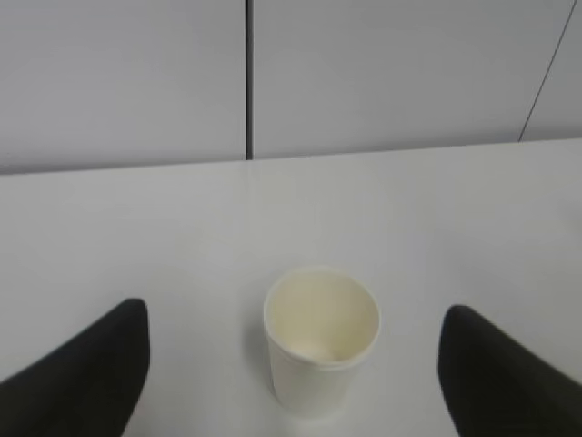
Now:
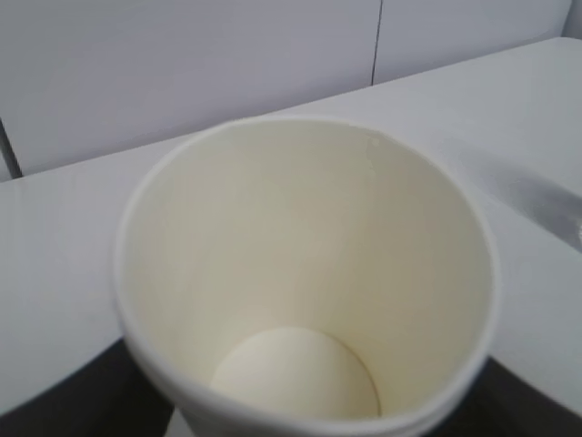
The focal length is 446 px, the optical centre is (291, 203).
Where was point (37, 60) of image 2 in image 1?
[284, 90]
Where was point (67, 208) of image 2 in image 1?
[279, 189]
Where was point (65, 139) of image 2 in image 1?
[282, 141]
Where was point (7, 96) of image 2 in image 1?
[260, 109]
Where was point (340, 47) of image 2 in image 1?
[498, 107]
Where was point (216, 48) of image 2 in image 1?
[399, 96]
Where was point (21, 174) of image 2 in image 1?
[252, 156]
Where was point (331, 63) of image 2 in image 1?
[487, 118]
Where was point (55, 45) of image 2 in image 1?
[297, 82]
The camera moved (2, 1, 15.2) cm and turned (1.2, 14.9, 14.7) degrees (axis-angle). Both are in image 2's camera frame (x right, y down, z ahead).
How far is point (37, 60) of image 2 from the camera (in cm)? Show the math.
In image 1: (284, 90)
Lens distortion: small
Without the rotation = (284, 90) rotated by (-1.2, -14.9, -14.7) degrees = (137, 116)
Parallax in x = 137 - 37 = 100 px
Pixels from centre = 137 - 291 = -154 px
Depth = (focal length * move right - pixels from centre * move ahead) / parallax = (446 * 2 - (-154) * 15.2) / 100 = (892 - (-2340.8)) / 100 = 3232.8 / 100 = 32.3 cm
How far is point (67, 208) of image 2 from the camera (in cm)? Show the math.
In image 1: (279, 189)
Lens distortion: small
Without the rotation = (279, 189) rotated by (-1.2, -14.9, -14.7) degrees = (159, 217)
Parallax in x = 159 - 67 = 92 px
Pixels from centre = 159 - 291 = -132 px
Depth = (focal length * move right - pixels from centre * move ahead) / parallax = (446 * 2 - (-132) * 15.2) / 92 = (892 - (-2006.4)) / 92 = 2898.4 / 92 = 31.5 cm
